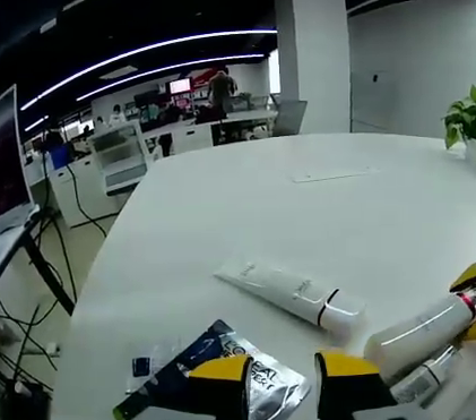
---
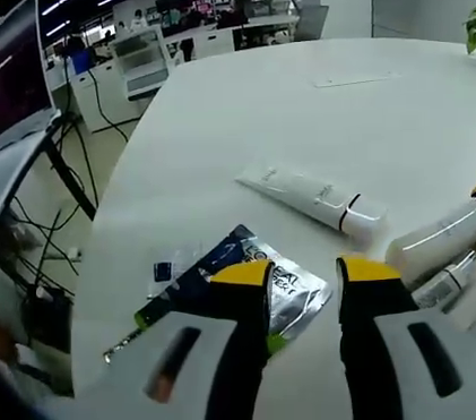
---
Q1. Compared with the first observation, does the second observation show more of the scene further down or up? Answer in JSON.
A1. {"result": "down"}

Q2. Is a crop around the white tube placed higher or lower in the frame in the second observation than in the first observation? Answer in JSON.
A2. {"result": "higher"}

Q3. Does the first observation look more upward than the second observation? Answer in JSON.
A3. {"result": "yes"}

